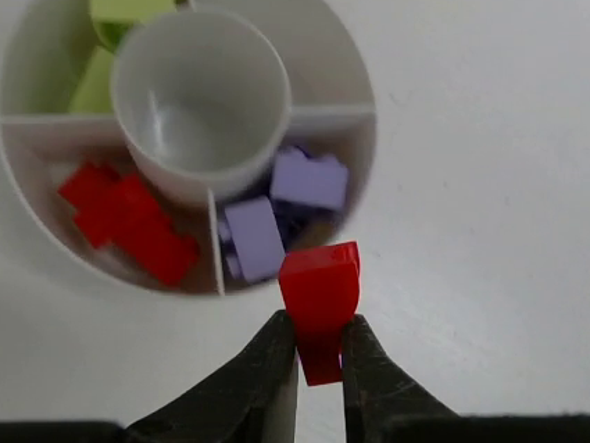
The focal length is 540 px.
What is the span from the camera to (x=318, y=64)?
0.25 metres

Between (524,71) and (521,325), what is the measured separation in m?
0.17

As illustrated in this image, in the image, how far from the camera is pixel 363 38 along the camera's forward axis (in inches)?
13.43

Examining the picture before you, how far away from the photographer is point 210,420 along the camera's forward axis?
7.6 centimetres

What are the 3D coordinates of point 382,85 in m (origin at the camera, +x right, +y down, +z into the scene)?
(0.055, -0.084, 0.339)

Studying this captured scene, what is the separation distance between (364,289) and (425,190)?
0.241ft

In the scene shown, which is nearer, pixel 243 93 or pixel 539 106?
pixel 243 93

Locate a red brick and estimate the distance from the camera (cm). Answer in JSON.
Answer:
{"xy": [319, 288], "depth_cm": 12.9}

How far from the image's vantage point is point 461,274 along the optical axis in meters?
0.33

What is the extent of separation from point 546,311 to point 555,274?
0.03 meters

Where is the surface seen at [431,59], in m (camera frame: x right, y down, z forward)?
(0.087, -0.103, 0.349)

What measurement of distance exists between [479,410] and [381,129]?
185 millimetres

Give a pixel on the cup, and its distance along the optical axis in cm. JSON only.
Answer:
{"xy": [200, 111], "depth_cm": 28.7}

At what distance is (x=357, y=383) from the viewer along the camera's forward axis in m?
0.09

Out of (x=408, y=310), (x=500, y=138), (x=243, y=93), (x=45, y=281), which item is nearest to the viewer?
(x=243, y=93)

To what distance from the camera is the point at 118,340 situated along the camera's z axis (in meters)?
0.29

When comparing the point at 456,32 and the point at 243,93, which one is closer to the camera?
the point at 243,93

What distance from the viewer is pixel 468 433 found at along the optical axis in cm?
3.2

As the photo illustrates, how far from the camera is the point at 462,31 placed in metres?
0.36
